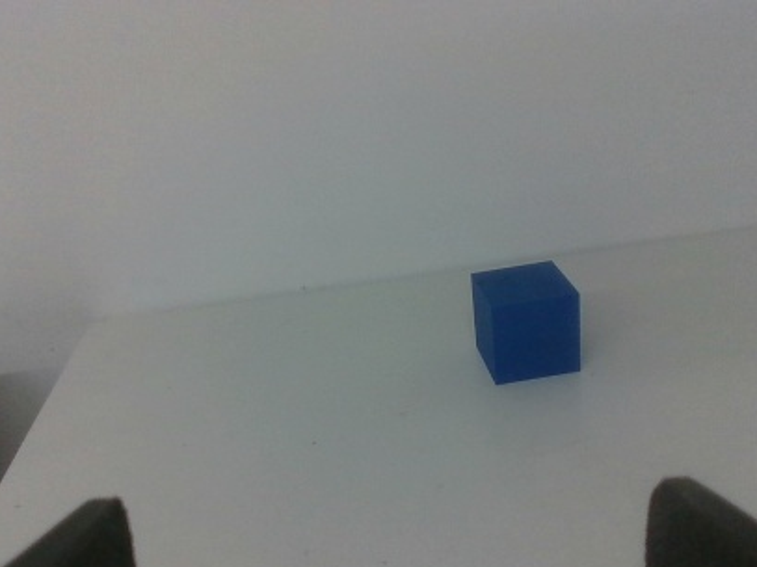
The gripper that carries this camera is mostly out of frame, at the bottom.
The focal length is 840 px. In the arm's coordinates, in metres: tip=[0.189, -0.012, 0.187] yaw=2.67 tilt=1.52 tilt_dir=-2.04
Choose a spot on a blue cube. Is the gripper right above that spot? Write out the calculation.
Blue cube: pixel (531, 320)
Going straight down, the gripper lands: below the picture
Gap right in the picture: about 0.072 m
Gap up in the picture: about 0.334 m
Picture right, in the arm's axes = (cos(yaw), sin(yaw)) = (cos(2.67), sin(2.67)) = (-0.891, 0.454)
Picture up, in the arm's axes = (-sin(yaw), cos(yaw)) = (-0.454, -0.891)
Move = gap right * picture right + gap up * picture up = 0.072 * (-0.891, 0.454) + 0.334 * (-0.454, -0.891) = (-0.216, -0.265) m
New position = tip + move = (0.189, -0.012) + (-0.216, -0.265) = (-0.027, -0.277) m
Length of the move = sqrt((-0.216)^2 + (-0.265)^2) = 0.342 m
Lined up (within 0.02 m)? 0.342 >= 0.02, so no
